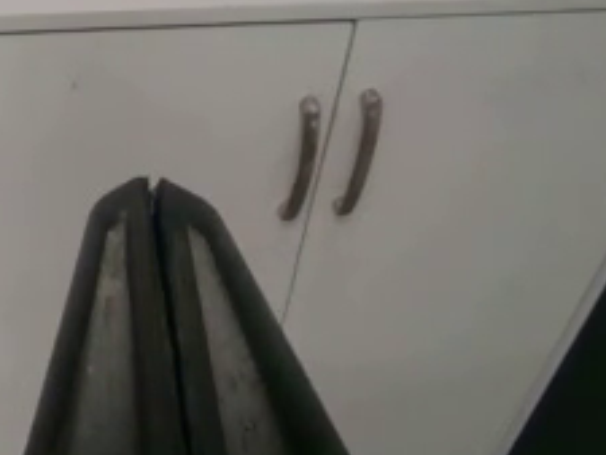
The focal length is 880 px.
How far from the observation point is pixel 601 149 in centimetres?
67.1

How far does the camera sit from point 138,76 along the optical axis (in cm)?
49.3

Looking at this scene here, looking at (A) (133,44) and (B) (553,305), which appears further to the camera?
(B) (553,305)

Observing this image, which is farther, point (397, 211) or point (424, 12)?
point (397, 211)

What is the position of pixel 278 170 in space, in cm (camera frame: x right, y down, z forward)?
(-1.8, -3.6, 58.0)

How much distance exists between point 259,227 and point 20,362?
0.197 metres

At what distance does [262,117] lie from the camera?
546 mm

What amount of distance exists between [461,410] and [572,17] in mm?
392

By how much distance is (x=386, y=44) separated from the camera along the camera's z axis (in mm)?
546

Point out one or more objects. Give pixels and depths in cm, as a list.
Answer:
- cabinet (303,157): 56.9 cm

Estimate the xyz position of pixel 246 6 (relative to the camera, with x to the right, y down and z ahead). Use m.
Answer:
(-0.033, -0.121, 0.492)

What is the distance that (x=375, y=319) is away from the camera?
71.8cm

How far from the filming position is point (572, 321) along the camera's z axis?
799mm

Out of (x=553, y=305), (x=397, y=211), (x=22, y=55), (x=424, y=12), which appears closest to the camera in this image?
(x=22, y=55)

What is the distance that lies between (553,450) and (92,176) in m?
0.762

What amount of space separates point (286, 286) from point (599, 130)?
23.2 cm

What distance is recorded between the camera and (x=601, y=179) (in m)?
0.693

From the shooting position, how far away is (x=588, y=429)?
104.1cm
